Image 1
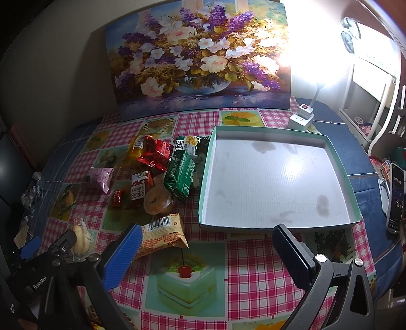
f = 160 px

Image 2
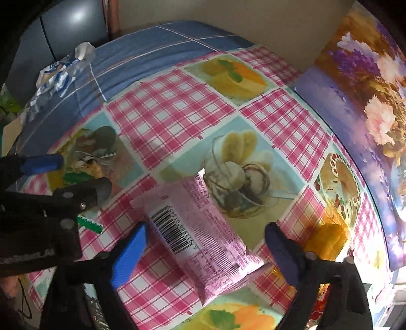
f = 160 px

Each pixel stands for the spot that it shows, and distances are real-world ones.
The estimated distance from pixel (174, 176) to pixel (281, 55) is 379 mm.
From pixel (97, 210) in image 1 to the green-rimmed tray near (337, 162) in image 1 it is 546 mm.
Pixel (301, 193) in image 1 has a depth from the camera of 250 mm.
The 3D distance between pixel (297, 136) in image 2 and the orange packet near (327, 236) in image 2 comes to 134 mm.
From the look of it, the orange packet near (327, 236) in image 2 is 108 mm from the camera.
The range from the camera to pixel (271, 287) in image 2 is 119 mm.
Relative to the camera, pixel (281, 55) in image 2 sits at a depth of 254 mm.
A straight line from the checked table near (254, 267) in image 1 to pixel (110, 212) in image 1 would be 283 mm long.
